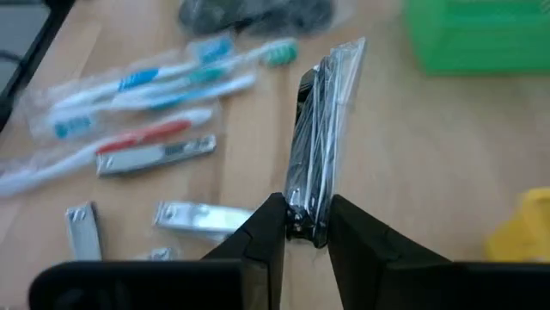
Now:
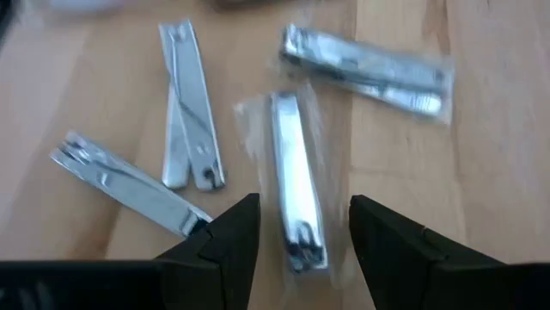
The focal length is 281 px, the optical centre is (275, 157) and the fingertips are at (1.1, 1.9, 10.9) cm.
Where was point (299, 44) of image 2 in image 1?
[169, 216]
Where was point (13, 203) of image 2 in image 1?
out of view
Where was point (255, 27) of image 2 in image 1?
[145, 192]
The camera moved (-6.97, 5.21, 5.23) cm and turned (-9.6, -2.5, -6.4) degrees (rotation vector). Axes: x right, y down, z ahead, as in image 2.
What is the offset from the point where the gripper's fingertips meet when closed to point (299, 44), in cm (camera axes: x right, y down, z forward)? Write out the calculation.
Same point in image 1: (169, 216)
Lens distortion: small
With the camera's turn undone = (169, 216) rotated by (9.6, 2.5, 6.4) degrees = (181, 157)
Parallax in x = 181 − 299 = -118 px
Pixels from centre = 181 − 275 = -94 px
Depth = (focal length × move right − pixels from centre × move ahead) ÷ parallax = (281 × (-6.97) − (-94) × 5.23) ÷ (-118) = (-1958.57 − (-491.62)) ÷ (-118) = -1466.95 ÷ (-118) = 12.4 cm
Right of the camera = (x − centre x) × depth ÷ focal length = (299 − 275) × 12.4 ÷ 281 = 1.1 cm
Down from the camera = (y − centre y) × depth ÷ focal length = (44 − 157) × 12.4 ÷ 281 = -5.0 cm
From the fingertips = (right, down, depth) − fingertips = (1.1, -5.0, 12.4) − (1.1, 1.9, 10.9) = (0.0, -6.9, 1.5) cm
Is that point where the fingertips would close? no
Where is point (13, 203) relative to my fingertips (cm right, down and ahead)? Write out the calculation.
Same point in image 1: out of view, so can't triangulate
Estimated depth ≈ 11.6 cm
Right of the camera ≈ -11.0 cm
Down from the camera ≈ 1.9 cm
From the fingertips = (right, down, depth) − fingertips = (-11.0, 1.9, 11.6) − (1.1, 1.9, 10.9) = (-12.1, 0.0, 0.7) cm
Is that point where the fingertips would close? no
